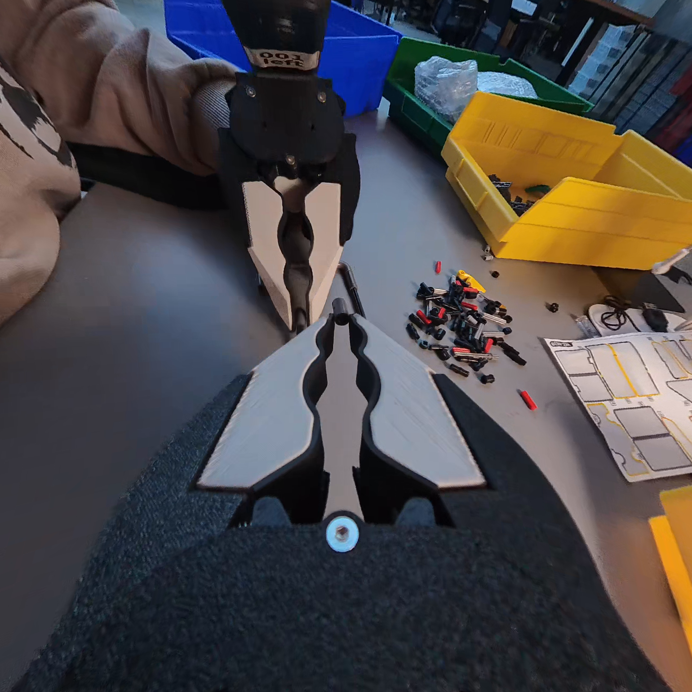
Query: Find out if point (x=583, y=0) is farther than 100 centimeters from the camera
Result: yep
